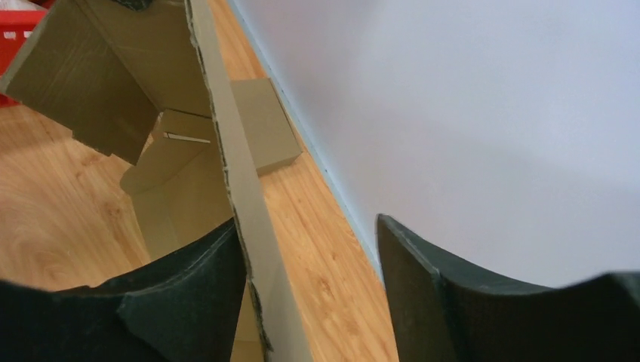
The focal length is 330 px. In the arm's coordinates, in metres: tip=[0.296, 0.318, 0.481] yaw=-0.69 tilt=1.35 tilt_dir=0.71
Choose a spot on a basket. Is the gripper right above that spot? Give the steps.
Basket: pixel (19, 22)
Spot straight below the gripper: (129, 289)
Error right in the picture ≈ -0.175 m
Error up in the picture ≈ 0.216 m
Picture right, in the arm's axes = (cos(yaw), sin(yaw)) = (cos(-0.69), sin(-0.69)) = (0.771, -0.637)
Picture up, in the arm's axes = (-sin(yaw), cos(yaw)) = (0.637, 0.771)
Move = error right * picture right + error up * picture up = -0.175 * (0.771, -0.637) + 0.216 * (0.637, 0.771) = (0.003, 0.278) m
New position = tip + move = (0.296, 0.318) + (0.003, 0.278) = (0.299, 0.596) m
Length of the move = sqrt(0.003^2 + 0.278^2) = 0.278 m
Lined up (within 0.02 m)? 0.278 >= 0.02, so no
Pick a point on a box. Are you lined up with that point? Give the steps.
Box: pixel (116, 65)
Spot straight below the gripper: (129, 289)
Error right in the picture ≈ -0.089 m
Error up in the picture ≈ 0.112 m
Picture right, in the arm's axes = (cos(yaw), sin(yaw)) = (cos(-0.69), sin(-0.69)) = (0.771, -0.637)
Picture up, in the arm's axes = (-sin(yaw), cos(yaw)) = (0.637, 0.771)
Move = error right * picture right + error up * picture up = -0.089 * (0.771, -0.637) + 0.112 * (0.637, 0.771) = (0.003, 0.143) m
New position = tip + move = (0.296, 0.318) + (0.003, 0.143) = (0.299, 0.461) m
Length of the move = sqrt(0.003^2 + 0.143^2) = 0.143 m
Lined up (within 0.02 m)? 0.143 >= 0.02, so no
